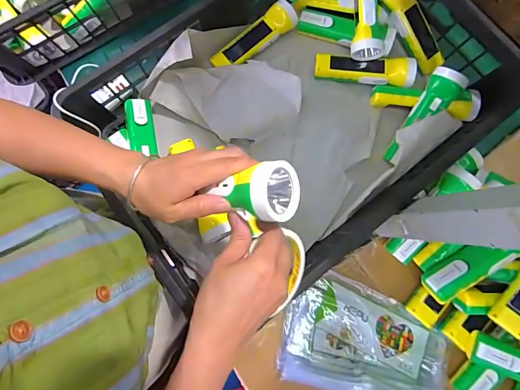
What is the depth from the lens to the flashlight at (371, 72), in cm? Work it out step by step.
Opposite edges: (314, 68), (417, 73)
True size parallel to the image plane ~ 18.2 cm
Size in the image = sqrt((417 - 314)**2 + (73 - 68)**2) = 103 px
Focal length ~ 340 px
Depth = focal length * true size / size in the image = 340 * 18.2 / 103 = 60.1 cm
